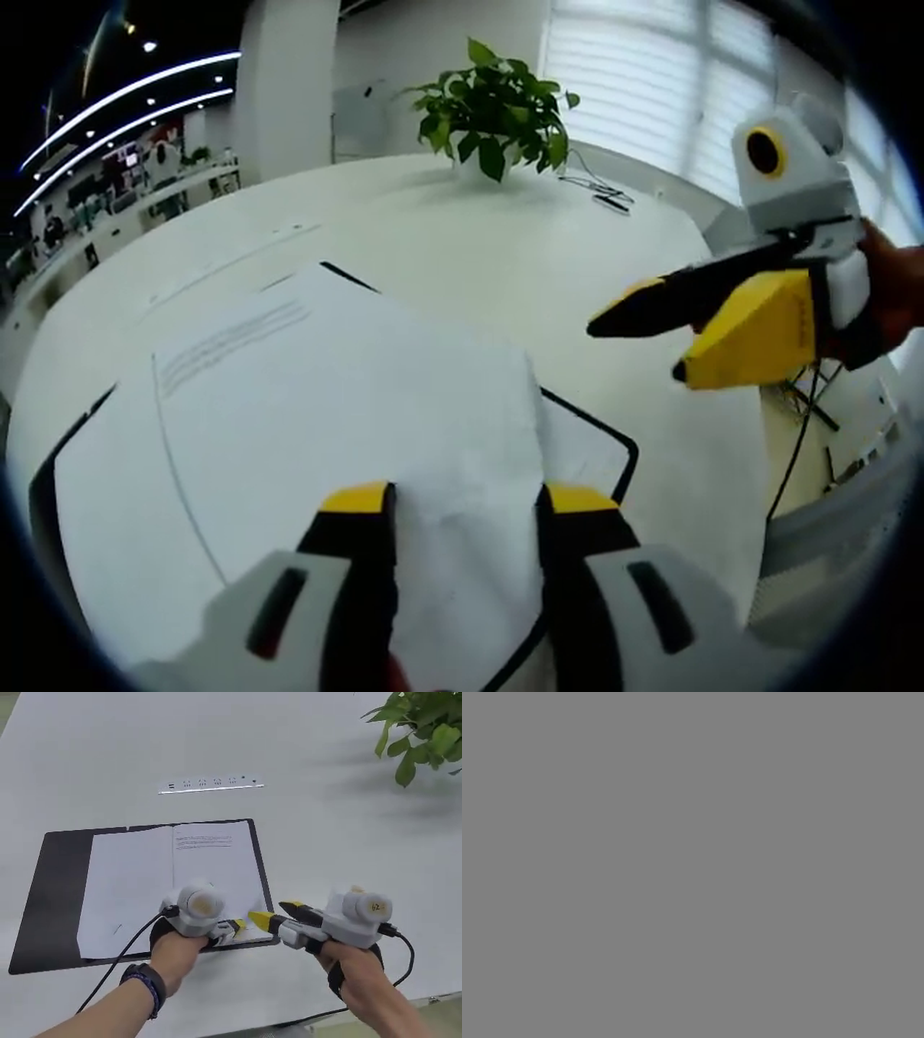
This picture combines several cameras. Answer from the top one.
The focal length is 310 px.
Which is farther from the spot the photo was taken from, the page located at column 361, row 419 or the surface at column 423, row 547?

The page located at column 361, row 419.

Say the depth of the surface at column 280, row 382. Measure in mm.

Approximately 156 mm.

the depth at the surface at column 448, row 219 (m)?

Approximately 0.414 m.

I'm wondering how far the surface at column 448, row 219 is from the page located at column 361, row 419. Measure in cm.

Approximately 34.7 cm.

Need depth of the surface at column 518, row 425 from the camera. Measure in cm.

Approximately 15.1 cm.

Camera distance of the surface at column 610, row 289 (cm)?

Approximately 30.2 cm.

